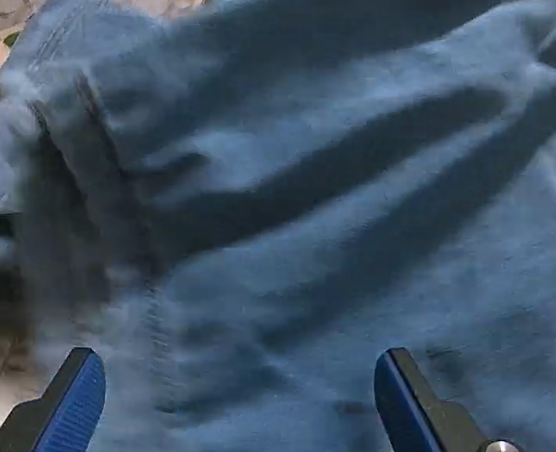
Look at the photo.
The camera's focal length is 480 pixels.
Q1. How far back from the spot at pixel x=458, y=414 is the spot at pixel x=306, y=371 along the optical axis?
[A] 3.6 centimetres [B] 5.1 centimetres
A1. [B] 5.1 centimetres

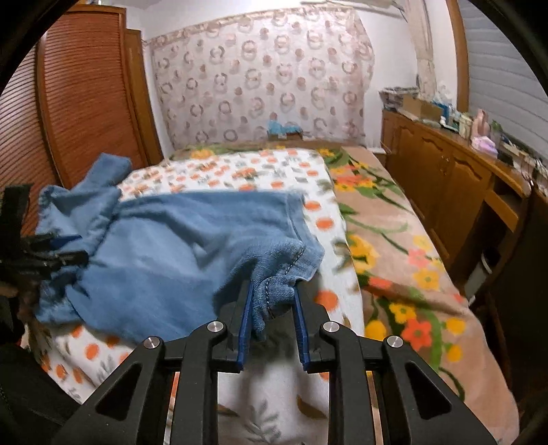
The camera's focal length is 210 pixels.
Q2. How far back from the spot at pixel x=365, y=157 is the spot at pixel x=252, y=136 along the optical axis?
[A] 32.7 centimetres [B] 76.3 centimetres [C] 116.6 centimetres [D] 49.9 centimetres
A2. [B] 76.3 centimetres

